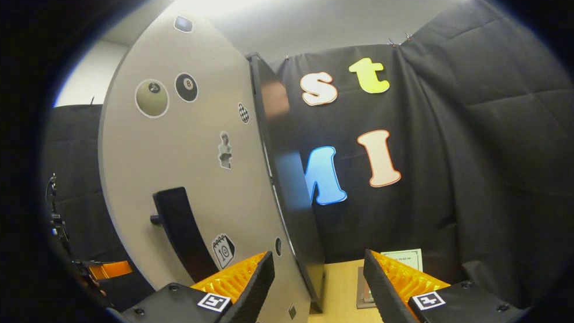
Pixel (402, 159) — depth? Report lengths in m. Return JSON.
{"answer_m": 0.802}
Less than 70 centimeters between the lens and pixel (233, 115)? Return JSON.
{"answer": true}
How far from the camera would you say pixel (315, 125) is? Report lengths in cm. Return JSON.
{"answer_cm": 92.6}
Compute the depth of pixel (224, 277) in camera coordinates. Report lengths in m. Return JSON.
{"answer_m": 0.092}
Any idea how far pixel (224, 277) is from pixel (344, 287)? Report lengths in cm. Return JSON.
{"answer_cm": 70.9}
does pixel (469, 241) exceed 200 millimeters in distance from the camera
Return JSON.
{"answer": true}
